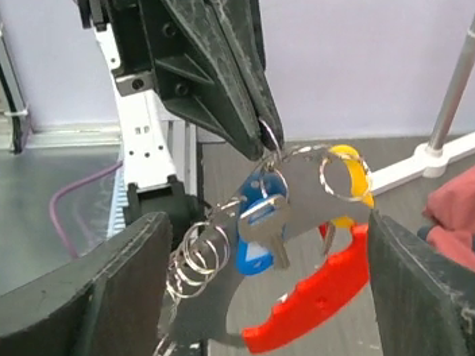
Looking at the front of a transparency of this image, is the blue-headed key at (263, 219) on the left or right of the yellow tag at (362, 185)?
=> left
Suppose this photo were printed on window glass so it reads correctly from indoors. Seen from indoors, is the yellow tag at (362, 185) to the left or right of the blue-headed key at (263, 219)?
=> right
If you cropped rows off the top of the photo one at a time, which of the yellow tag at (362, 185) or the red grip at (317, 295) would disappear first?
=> the yellow tag
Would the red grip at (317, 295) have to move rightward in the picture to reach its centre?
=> no
